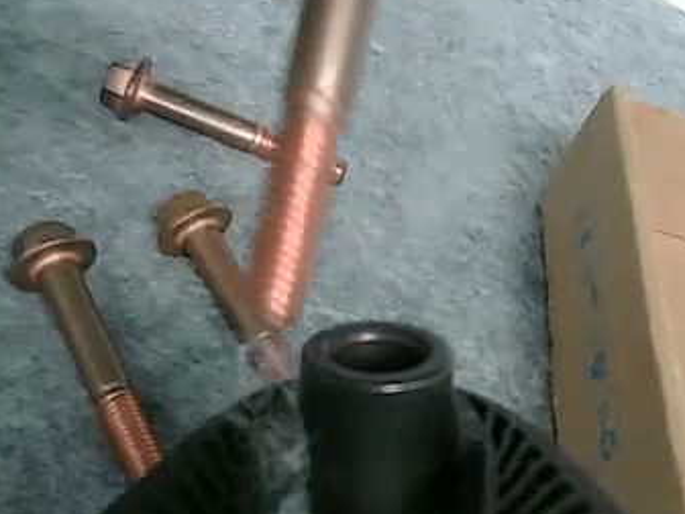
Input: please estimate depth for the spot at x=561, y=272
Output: 27.2 centimetres.
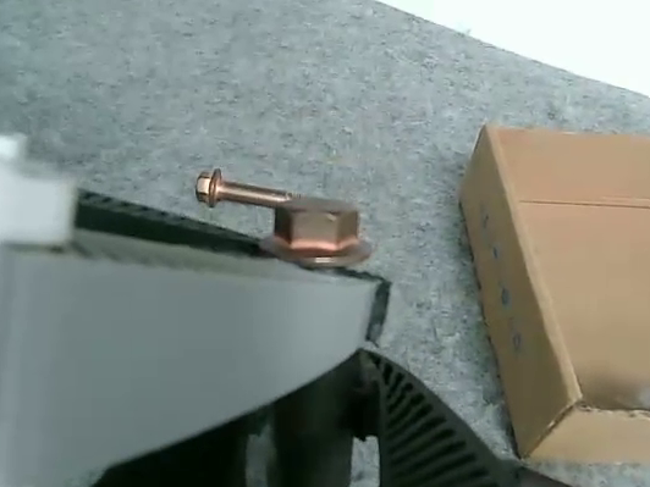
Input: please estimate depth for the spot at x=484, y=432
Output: 21.5 centimetres.
